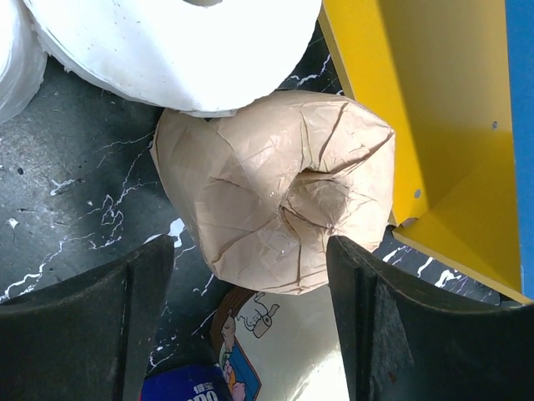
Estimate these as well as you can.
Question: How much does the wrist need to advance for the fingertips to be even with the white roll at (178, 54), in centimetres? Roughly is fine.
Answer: Roughly 3 centimetres.

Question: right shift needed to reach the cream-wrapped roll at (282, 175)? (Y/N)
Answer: Y

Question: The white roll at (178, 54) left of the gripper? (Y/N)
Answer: Y

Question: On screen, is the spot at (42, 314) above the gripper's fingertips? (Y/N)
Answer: N.

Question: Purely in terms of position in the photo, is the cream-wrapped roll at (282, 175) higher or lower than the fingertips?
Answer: Higher.

